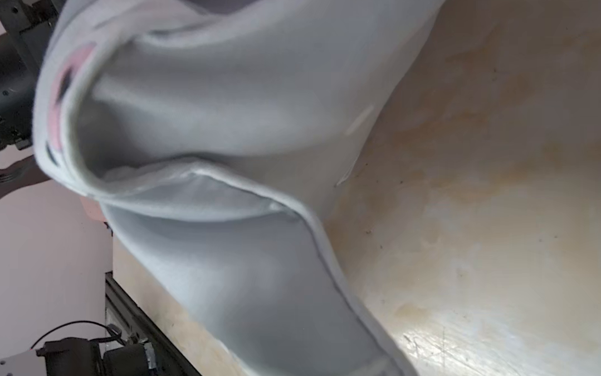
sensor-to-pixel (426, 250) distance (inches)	8.2
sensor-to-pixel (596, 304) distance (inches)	6.1
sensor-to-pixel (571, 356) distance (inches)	6.3
